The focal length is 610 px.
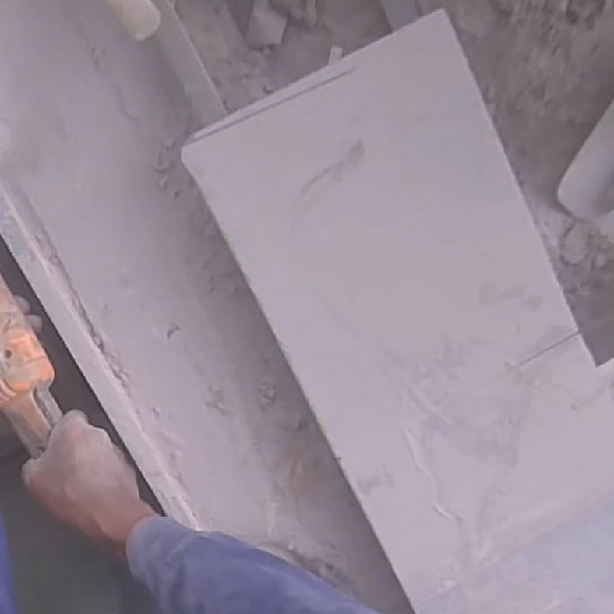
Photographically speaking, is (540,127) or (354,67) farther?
(540,127)

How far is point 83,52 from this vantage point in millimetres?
605

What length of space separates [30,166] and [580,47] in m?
0.562

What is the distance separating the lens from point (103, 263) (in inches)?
23.19

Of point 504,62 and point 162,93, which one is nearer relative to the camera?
point 162,93

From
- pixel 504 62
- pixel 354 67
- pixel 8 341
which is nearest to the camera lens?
pixel 8 341

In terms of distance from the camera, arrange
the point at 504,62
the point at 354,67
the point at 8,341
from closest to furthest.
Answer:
the point at 8,341 < the point at 354,67 < the point at 504,62

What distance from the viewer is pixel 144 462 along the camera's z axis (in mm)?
532

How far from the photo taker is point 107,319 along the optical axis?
0.581 m

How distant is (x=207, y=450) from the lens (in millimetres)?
585

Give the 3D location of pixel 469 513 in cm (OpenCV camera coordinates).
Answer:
(15.2, 19.7, 56.4)

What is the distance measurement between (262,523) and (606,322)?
46.8 cm

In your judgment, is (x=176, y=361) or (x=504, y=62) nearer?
(x=176, y=361)

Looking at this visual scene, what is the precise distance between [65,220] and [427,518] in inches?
17.20

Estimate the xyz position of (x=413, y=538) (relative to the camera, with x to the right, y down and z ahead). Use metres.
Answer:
(0.100, 0.221, 0.555)

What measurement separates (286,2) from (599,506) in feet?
1.969

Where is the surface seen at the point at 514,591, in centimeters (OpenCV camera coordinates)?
(20.1, 27.9, 57.0)

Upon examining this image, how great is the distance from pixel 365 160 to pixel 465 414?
0.792ft

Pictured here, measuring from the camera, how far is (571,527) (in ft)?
1.910

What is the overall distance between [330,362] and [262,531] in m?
0.186

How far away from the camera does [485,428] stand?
0.577 m

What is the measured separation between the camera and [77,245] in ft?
1.917

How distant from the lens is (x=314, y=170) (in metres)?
0.568
